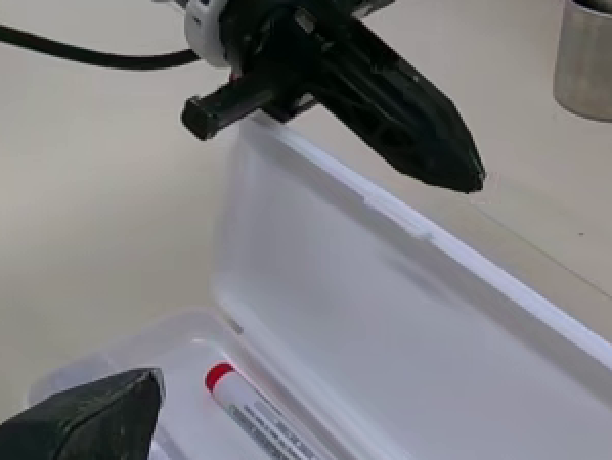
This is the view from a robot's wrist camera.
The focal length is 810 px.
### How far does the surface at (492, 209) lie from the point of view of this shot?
Around 44.0 cm

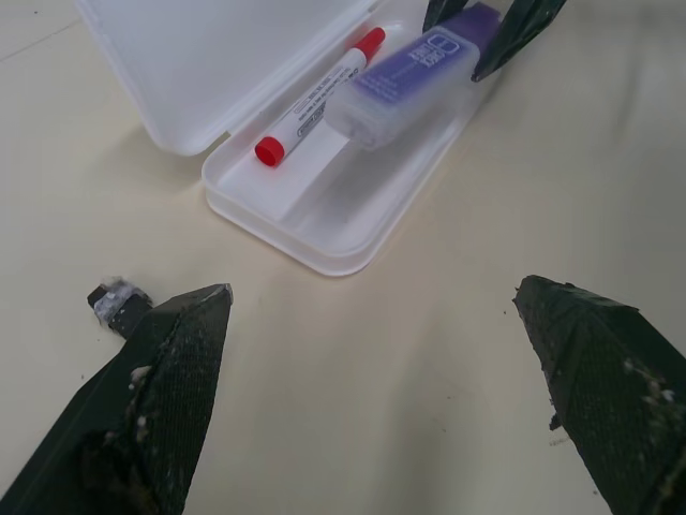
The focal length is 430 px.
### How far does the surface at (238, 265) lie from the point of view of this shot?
Around 19.3 cm

